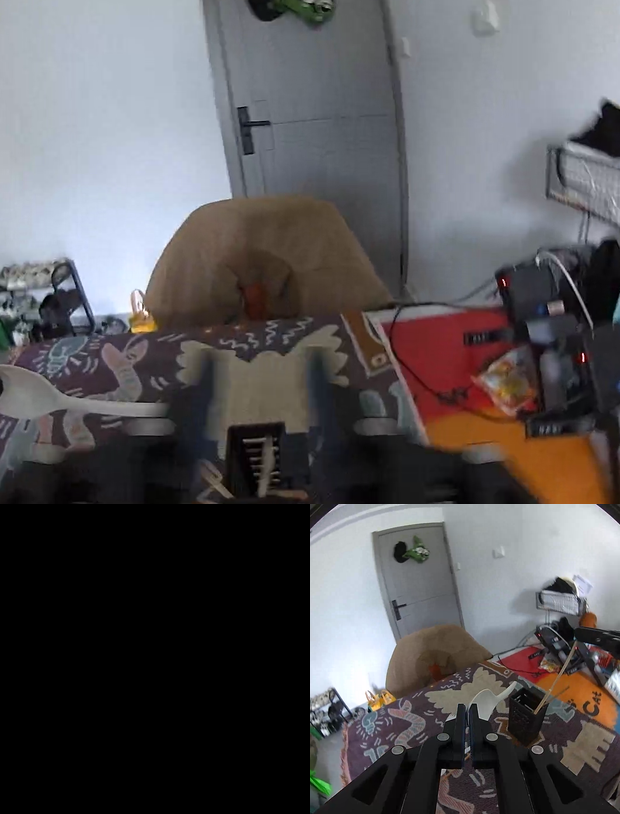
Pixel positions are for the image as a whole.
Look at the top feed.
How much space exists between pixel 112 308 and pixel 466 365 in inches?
79.11

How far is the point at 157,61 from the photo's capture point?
1427 millimetres

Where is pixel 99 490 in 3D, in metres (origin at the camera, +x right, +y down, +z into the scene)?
(-0.044, 0.052, 0.055)

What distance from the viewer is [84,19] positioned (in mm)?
1269

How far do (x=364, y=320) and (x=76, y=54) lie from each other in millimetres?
1836

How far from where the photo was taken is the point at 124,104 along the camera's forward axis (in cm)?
148.4

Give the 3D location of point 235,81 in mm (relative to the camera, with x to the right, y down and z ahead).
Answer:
(-326, -792, 1514)

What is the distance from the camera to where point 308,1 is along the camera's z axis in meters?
1.312

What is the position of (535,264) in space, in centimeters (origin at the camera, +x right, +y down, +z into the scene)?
(31.5, 1.4, 42.9)

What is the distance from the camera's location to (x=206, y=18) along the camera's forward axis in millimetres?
1374

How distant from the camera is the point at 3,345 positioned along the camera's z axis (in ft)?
5.439

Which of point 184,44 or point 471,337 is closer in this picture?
point 471,337

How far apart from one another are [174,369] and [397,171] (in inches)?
60.30

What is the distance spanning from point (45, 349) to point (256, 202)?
0.558 meters

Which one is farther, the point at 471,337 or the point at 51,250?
the point at 51,250

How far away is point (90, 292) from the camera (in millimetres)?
1845

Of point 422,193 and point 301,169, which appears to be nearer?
point 422,193

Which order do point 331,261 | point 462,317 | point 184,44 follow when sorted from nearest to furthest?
point 462,317, point 331,261, point 184,44

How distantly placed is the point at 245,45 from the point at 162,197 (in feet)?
2.806

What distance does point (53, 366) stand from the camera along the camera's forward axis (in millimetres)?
499

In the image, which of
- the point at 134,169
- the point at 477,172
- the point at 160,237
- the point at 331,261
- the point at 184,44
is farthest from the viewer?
the point at 160,237

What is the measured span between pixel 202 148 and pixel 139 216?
0.492m

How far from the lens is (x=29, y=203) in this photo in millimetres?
1587
